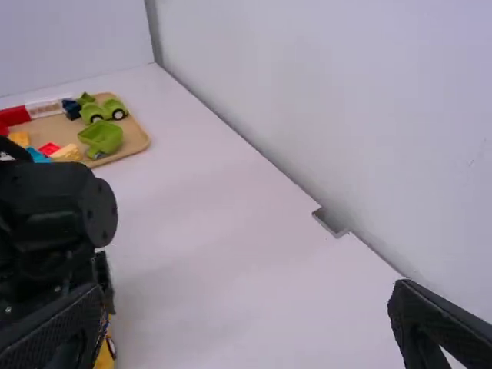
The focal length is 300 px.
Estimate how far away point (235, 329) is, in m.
0.389
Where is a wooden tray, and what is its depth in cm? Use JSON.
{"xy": [57, 130], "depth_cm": 66.3}
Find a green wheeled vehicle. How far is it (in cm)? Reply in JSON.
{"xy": [103, 136], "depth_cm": 61.8}
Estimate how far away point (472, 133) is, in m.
0.327
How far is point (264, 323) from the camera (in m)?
0.397
